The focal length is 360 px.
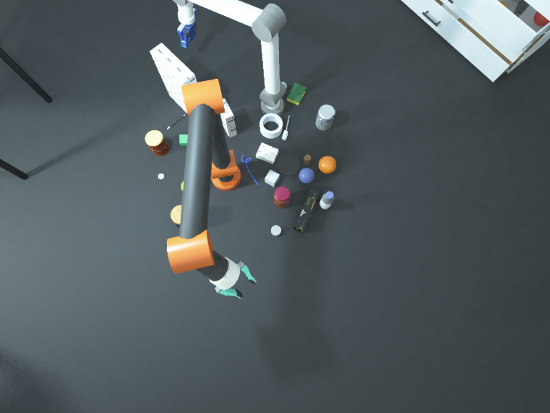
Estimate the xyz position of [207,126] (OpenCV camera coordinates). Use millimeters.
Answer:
(-188, -222, 1015)

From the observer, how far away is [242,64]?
5.797ft

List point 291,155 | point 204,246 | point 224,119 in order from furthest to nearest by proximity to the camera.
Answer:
1. point 291,155
2. point 224,119
3. point 204,246

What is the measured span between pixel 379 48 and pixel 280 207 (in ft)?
3.18

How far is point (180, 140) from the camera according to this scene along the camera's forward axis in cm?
161.6

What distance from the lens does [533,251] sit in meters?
1.54

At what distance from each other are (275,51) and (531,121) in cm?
129.5

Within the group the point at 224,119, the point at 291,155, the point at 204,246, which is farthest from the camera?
the point at 291,155

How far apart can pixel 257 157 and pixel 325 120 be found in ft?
1.11

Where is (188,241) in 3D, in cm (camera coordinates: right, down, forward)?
(-22.7, 9.1, 95.6)

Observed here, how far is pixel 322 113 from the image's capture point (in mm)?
1576

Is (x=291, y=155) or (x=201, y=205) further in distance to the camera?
(x=291, y=155)

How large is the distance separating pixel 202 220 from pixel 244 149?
72.5 cm

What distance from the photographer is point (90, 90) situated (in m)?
1.71

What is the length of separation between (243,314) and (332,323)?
0.35 meters

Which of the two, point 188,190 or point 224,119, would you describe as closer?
point 188,190

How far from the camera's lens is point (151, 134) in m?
1.53

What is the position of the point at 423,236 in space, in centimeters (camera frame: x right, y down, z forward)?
(63.5, 12.6, 154.5)

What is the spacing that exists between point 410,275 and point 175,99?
128.6 cm

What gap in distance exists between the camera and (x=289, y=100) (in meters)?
1.70

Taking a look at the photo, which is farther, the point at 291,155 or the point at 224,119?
the point at 291,155

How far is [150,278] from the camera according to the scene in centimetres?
147.3

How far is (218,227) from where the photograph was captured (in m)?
1.54
